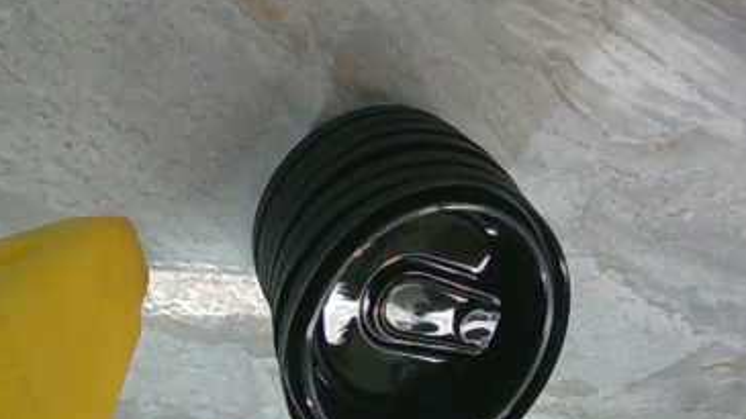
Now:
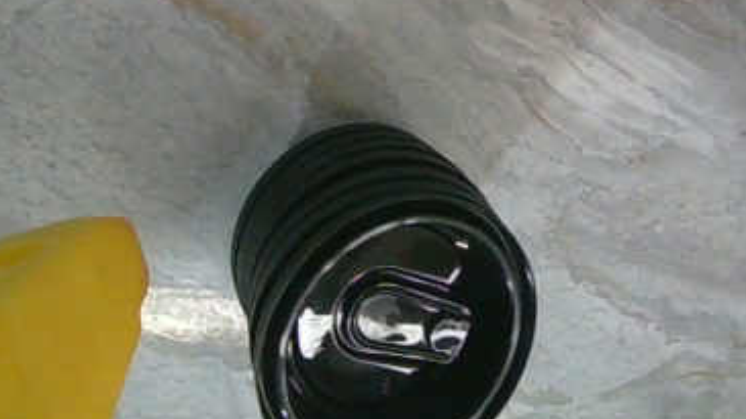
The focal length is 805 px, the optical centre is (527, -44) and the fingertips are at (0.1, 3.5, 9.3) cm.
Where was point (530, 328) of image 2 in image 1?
[563, 319]
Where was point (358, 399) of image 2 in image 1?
[385, 390]
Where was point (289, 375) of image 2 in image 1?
[314, 365]
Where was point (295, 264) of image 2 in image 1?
[320, 252]
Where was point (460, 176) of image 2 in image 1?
[490, 161]
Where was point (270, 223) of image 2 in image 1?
[294, 208]
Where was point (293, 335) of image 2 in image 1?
[319, 325]
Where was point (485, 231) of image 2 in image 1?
[517, 219]
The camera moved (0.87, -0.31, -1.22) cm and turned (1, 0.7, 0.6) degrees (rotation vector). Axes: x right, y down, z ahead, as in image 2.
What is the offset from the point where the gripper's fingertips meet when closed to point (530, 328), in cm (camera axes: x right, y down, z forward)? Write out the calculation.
In image 1: (563, 319)
Lens distortion: small
With the camera's turn undone = (563, 319) rotated by (-1, -0.7, -0.6) degrees = (557, 336)
Disparity in x = 557 - 530 = 27 px
Pixels from centre = 557 - 527 = 30 px
Depth = (focal length × move right - pixels from centre × move ahead) / disparity = (805 × 0.87 - 30 × (-1.22)) / 27 = (700.35 - (-36.6)) / 27 = 736.95 / 27 = 27.3 cm
Right of the camera = (x - centre x) × depth / focal length = (530 - 527) × 27.3 / 805 = 0.1 cm
Down from the camera = (y - centre y) × depth / focal length = (328 - (-44)) × 27.3 / 805 = 12.6 cm
Offset = (right, down, depth) - fingertips = (0.1, 12.6, 27.3) - (0.1, 3.5, 9.3) = (0.0, 9.1, 18.0) cm
Between the fingers? no
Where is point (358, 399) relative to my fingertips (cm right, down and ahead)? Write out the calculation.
In image 1: (385, 390)
Lens distortion: small
With the camera's turn undone = (385, 390) rotated by (-1, -0.7, -0.6) degrees = (378, 411)
Disparity in x = 378 - 358 = 20 px
Pixels from centre = 378 - 527 = -149 px
Depth = (focal length × move right - pixels from centre × move ahead) / disparity = (805 × 0.87 - (-149) × (-1.22)) / 20 = (700.35 - 181.78) / 20 = 518.57 / 20 = 25.9 cm
Right of the camera ≈ -5.5 cm
Down from the camera ≈ 14.4 cm
Offset = (right, down, depth) - fingertips = (-5.5, 14.4, 25.9) - (0.1, 3.5, 9.3) = (-5.6, 10.9, 16.6) cm
Between the fingers? no
